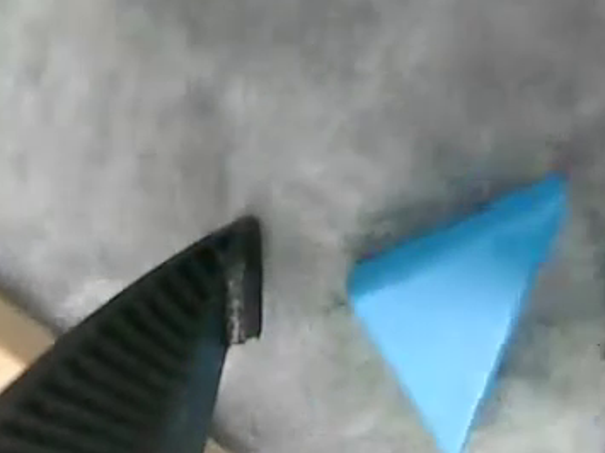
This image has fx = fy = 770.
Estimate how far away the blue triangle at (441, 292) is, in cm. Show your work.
Actual span ≈ 2.4 cm
Endpoints: (364, 259), (515, 325)
Span in pixels = √((515 - 364)² + (325 - 259)²) = 165 px
Distance from the camera = focal length · actual span / span in pixels = 770 · 2.4 / 165 = 11.2 cm
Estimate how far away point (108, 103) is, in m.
0.117
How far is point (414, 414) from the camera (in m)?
0.134
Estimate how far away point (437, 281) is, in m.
0.110
